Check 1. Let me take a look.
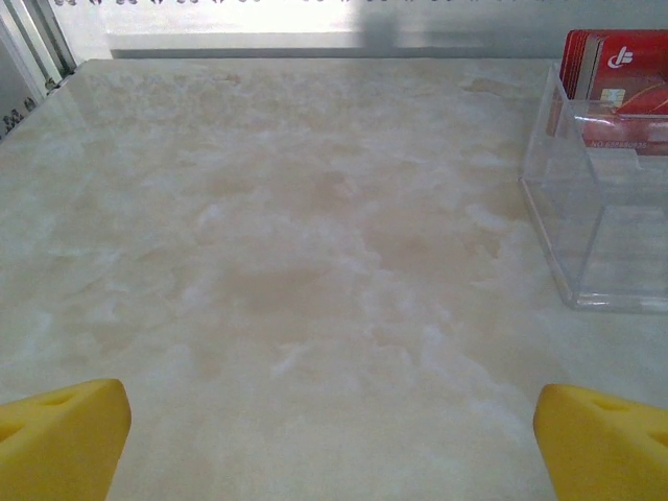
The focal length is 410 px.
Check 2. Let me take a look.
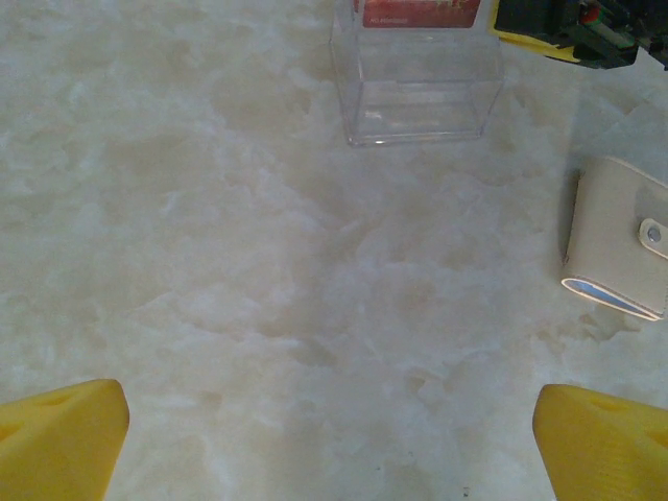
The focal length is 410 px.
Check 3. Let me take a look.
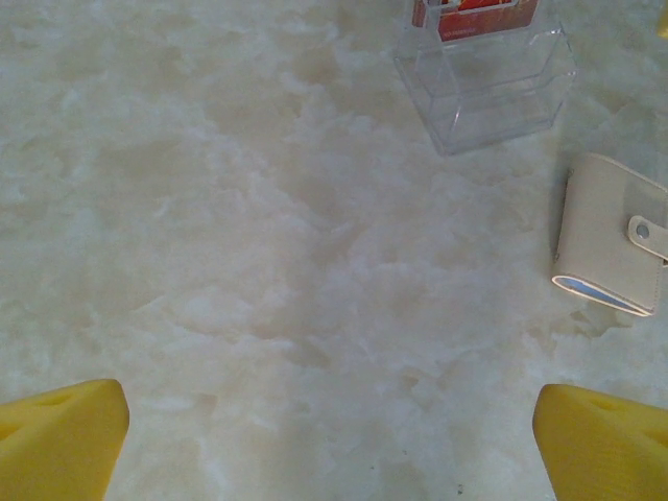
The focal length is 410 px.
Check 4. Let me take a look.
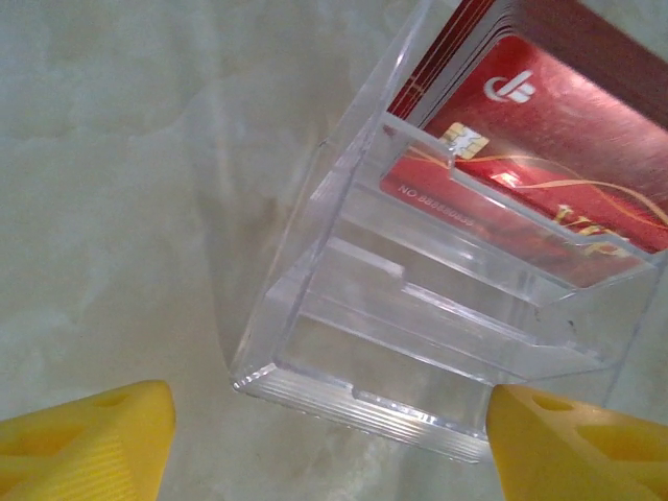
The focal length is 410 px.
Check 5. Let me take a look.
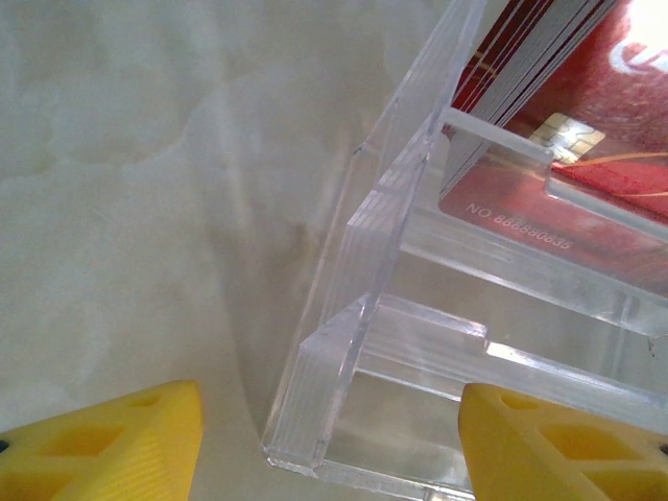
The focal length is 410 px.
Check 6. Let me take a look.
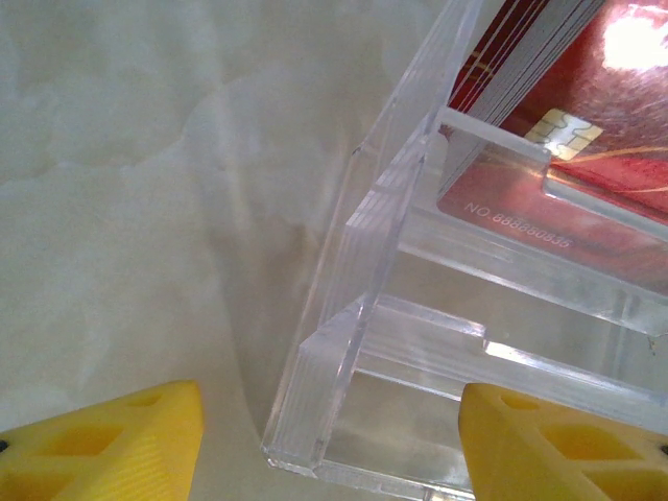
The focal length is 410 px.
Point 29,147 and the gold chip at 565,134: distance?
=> 128 millimeters
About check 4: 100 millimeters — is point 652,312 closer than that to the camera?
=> No
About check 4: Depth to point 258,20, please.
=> 153 millimeters
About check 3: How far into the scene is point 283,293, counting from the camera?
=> 261 millimeters
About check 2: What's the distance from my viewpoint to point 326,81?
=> 311 millimeters
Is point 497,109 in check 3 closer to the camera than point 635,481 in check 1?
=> No
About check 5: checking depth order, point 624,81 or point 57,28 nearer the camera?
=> Point 624,81
